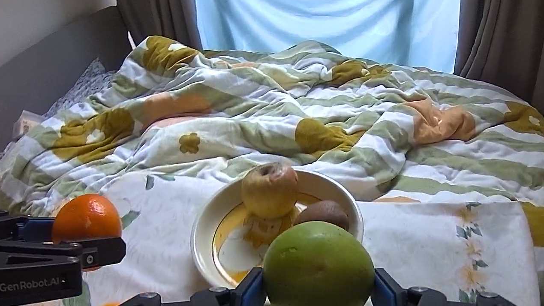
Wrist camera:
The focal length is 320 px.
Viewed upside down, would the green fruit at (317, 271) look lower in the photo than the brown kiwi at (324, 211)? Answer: no
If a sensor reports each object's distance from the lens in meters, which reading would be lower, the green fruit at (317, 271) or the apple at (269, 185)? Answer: the green fruit
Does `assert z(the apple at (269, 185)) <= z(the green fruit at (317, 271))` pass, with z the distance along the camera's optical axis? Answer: no
